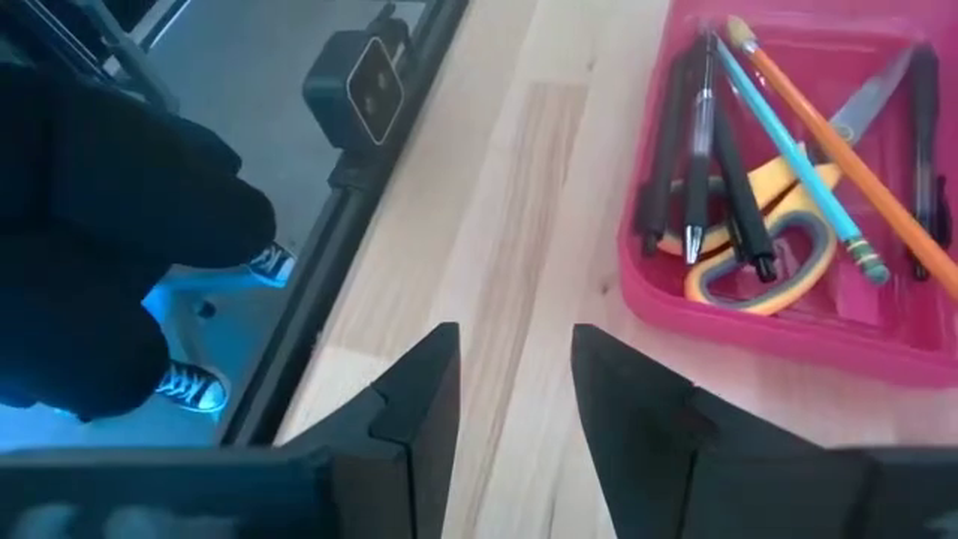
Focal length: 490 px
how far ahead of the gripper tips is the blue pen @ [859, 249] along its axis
approximately 89 mm
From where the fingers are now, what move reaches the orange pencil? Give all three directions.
right by 162 mm, then up by 8 mm, then forward by 101 mm
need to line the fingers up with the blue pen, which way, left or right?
right
